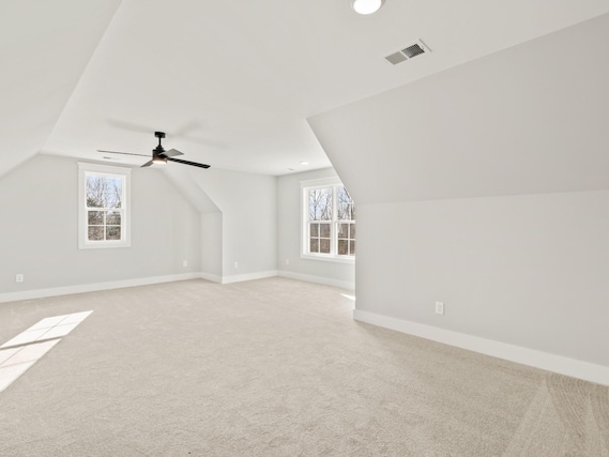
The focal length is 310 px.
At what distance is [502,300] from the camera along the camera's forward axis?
3004mm

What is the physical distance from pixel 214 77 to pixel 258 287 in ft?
14.3

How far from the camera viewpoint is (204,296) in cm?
541

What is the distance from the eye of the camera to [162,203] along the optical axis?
6.71 meters

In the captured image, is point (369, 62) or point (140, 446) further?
point (369, 62)

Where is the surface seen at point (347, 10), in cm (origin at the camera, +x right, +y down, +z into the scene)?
(24, -121, 174)

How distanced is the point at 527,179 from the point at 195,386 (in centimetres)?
330

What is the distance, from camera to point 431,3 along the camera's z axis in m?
1.67

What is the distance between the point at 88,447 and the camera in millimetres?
1779

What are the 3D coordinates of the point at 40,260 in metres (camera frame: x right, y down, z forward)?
(-4.42, 0.54, 5.30)

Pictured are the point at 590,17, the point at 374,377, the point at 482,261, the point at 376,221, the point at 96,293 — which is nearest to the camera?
the point at 590,17

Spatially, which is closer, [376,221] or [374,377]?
[374,377]

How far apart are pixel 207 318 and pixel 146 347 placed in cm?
104

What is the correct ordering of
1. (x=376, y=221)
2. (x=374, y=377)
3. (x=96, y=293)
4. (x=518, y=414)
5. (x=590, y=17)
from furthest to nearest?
(x=96, y=293)
(x=376, y=221)
(x=374, y=377)
(x=518, y=414)
(x=590, y=17)

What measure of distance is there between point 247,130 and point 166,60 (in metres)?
1.67

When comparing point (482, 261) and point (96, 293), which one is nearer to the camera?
point (482, 261)

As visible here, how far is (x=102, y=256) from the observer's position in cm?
595

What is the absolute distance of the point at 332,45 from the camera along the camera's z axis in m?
2.07

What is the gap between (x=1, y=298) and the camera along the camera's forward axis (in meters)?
4.99

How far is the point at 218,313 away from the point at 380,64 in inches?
145

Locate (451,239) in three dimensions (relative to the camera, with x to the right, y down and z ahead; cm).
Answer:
(157, 12, 333)

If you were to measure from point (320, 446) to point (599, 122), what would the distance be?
286cm

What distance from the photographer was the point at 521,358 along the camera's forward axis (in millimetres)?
2859
